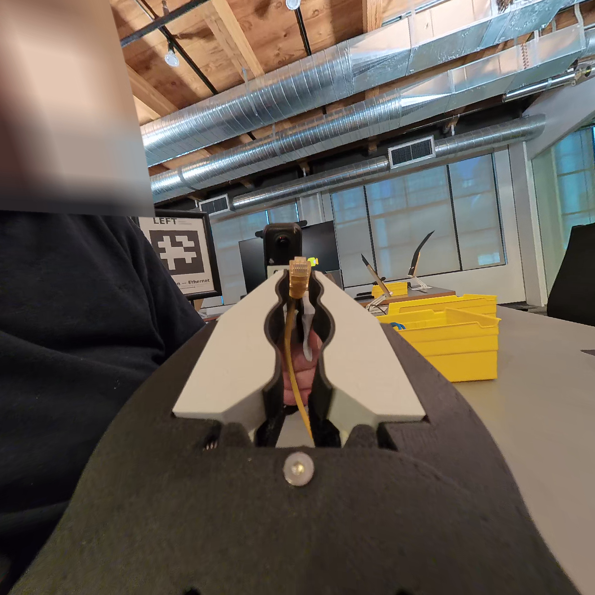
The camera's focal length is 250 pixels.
Estimate how far from the lens the surface at (491, 236) is.
Answer: roughly 456.9 cm
Which of these two is further from the camera: the surface at (545, 380), the surface at (74, 332)?
Answer: the surface at (545, 380)
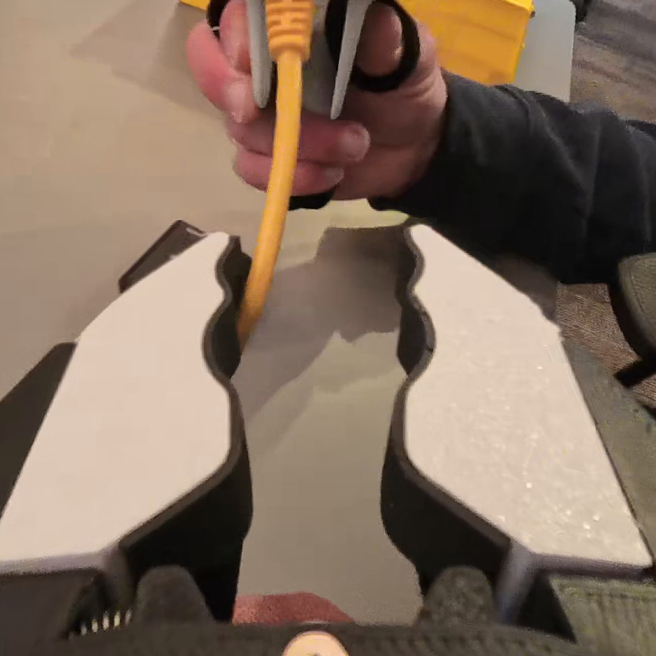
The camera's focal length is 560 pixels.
Estimate how far from the lens the surface at (520, 112) is.
Answer: roughly 30.0 cm
Which of these two is further from the camera: the surface at (297, 185), the surface at (405, 360)?
Answer: the surface at (297, 185)
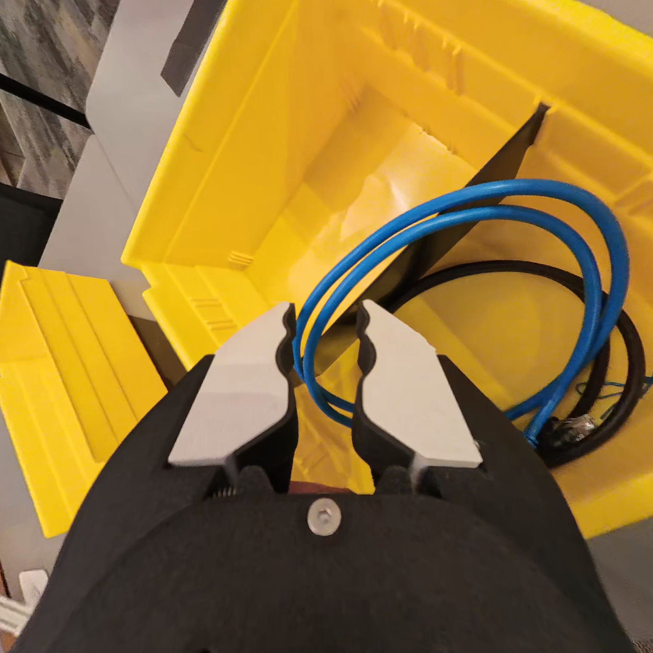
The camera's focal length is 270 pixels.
Estimate how far from the lens the surface at (638, 621) is.
Answer: roughly 15.6 cm
Which of these two is further from the camera: the surface at (373, 253), the surface at (569, 441)?
Answer: the surface at (569, 441)
